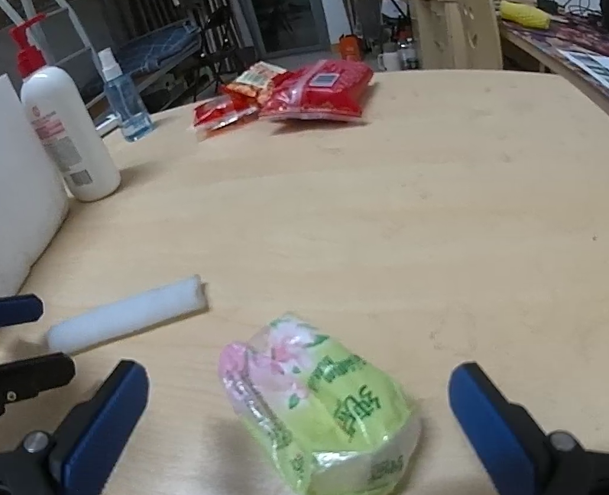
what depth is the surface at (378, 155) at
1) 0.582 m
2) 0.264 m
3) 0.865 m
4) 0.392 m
2
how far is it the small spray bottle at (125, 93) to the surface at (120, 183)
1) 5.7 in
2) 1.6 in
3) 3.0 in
1
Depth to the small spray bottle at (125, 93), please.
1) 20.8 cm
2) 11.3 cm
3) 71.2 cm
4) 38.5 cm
4
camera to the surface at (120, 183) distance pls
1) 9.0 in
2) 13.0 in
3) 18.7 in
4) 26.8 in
2
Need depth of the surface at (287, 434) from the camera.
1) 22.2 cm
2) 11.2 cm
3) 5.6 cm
2
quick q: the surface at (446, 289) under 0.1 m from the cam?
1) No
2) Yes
1
